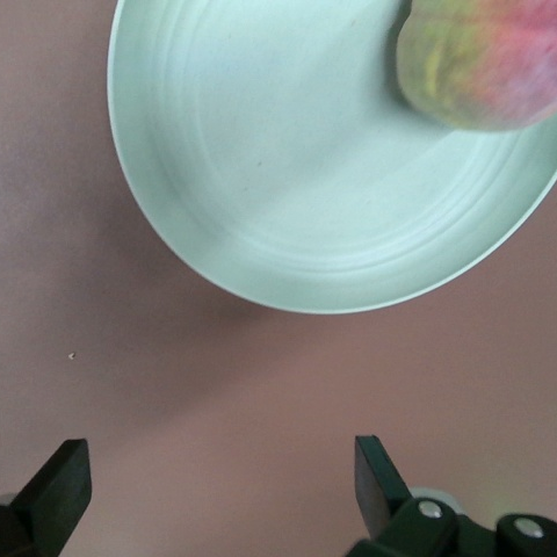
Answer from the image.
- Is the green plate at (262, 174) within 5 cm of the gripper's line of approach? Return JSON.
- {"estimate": false}
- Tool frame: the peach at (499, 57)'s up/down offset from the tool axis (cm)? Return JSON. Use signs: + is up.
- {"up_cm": 14.0}
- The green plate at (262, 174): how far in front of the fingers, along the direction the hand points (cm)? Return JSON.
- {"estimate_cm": 9.5}
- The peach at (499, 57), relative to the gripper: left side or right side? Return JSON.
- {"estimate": "right"}
